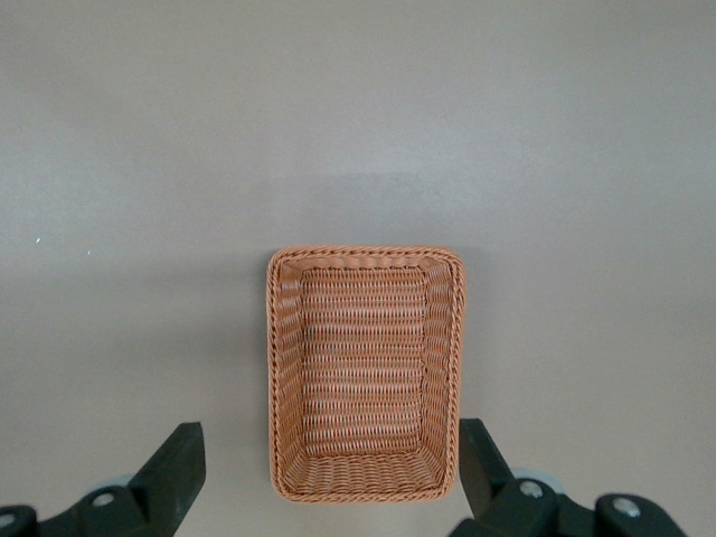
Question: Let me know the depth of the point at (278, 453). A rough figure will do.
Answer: 55 centimetres

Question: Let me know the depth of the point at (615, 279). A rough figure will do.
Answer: 59 centimetres

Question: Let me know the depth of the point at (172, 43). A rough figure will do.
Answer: 54 centimetres

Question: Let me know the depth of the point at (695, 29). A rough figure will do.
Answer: 55 centimetres

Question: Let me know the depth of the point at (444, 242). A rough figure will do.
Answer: 58 centimetres

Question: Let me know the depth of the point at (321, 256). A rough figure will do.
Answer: 55 centimetres

